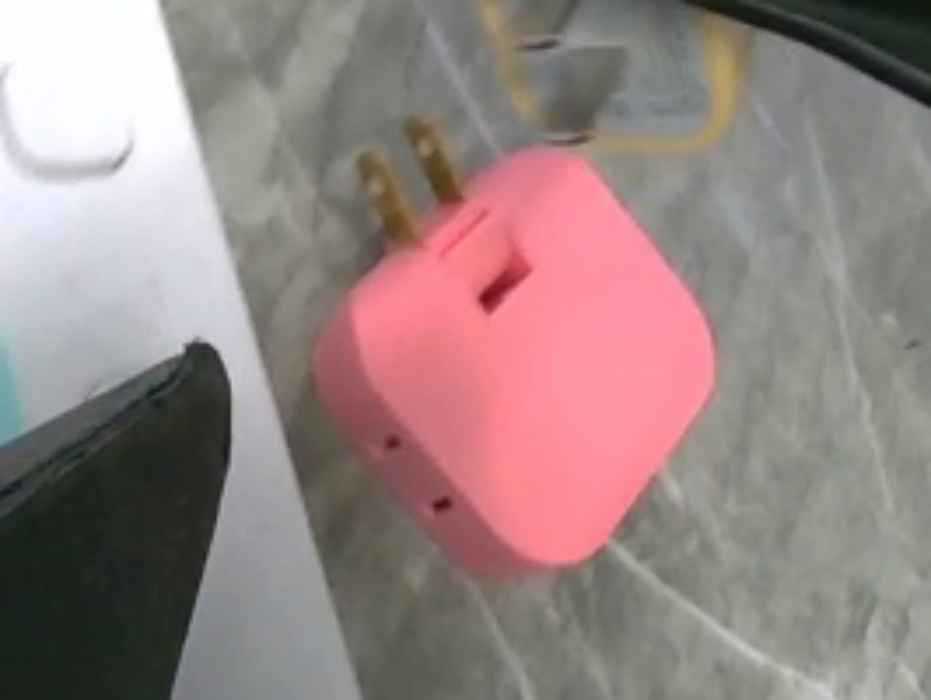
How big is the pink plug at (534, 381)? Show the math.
Physical size ≈ 7.2 cm
Endpoints: (360, 168), (632, 502)
Size in the image = √((632 − 360)² + (502 − 168)²) = 431 px
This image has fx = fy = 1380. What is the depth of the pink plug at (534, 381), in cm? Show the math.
Distance = focal length × physical size / size in the image = 1380 × 7.2 / 431 = 23.1 cm
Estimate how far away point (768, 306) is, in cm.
29.1
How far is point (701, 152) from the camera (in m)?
0.295
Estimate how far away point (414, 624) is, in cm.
21.2
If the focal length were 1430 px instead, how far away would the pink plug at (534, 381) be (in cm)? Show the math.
Distance = focal length × physical size / size in the image = 1430 × 7.2 / 431 = 23.9 cm
